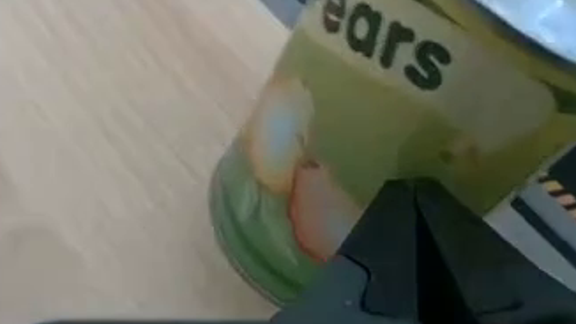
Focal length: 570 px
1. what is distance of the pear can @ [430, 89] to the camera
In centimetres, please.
9.9
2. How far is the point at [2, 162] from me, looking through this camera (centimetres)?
14.4
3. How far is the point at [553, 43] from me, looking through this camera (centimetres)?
9.8
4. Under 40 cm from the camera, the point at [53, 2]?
Yes.
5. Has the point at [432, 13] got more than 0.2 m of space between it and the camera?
No.
